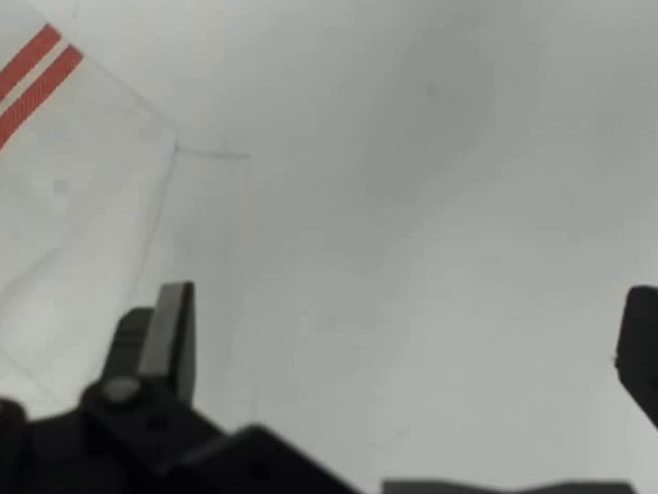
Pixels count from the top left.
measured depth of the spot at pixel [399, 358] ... 18.3 in
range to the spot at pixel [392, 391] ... 18.6 in
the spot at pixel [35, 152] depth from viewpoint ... 15.9 in
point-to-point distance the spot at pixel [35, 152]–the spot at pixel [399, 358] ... 9.4 in
